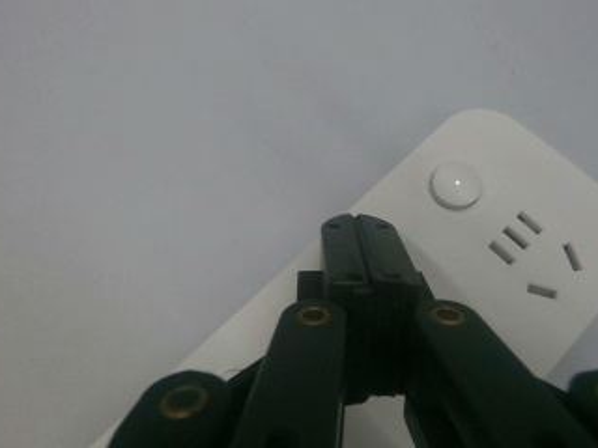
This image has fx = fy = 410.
Prompt: Tell me the width of the round button near (455, 178) in the real world. Tell me briefly.
Response: The real-world width of the round button near (455, 178) is close to 1.4 centimetres.

Prompt: For this image, determine the depth of the round button near (455, 178). Tell me briefly.
Response: The depth of the round button near (455, 178) is 11.8 centimetres.

